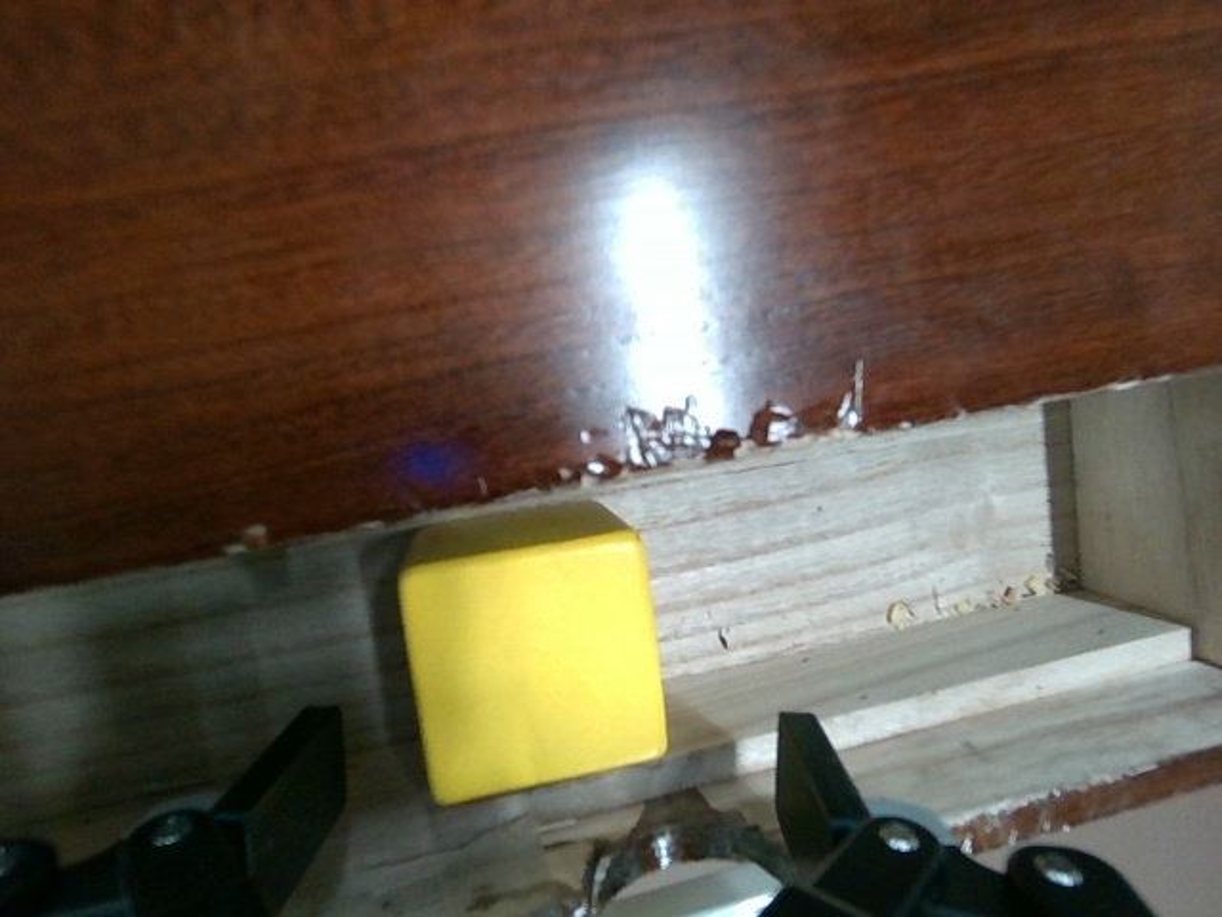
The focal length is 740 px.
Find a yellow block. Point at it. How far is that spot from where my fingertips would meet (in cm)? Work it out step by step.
Where the fingertips would meet: pixel (567, 730), depth ≈ 16.4 cm
Yellow block: pixel (527, 606), depth ≈ 14.4 cm
Ahead = object depth - fingertip depth = 14.4 - 16.4 = -2.0 cm
Right of the fingertips ≈ -0.6 cm
Down from the fingertips ≈ -3.1 cm
Distance = sqrt(ahead^2 + right^2 + down^2) = sqrt((-2.0)^2 + (-0.6)^2 + (-3.1)^2) = 3.7 cm
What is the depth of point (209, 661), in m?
0.181
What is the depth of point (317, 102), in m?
0.097
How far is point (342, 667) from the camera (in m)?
0.186
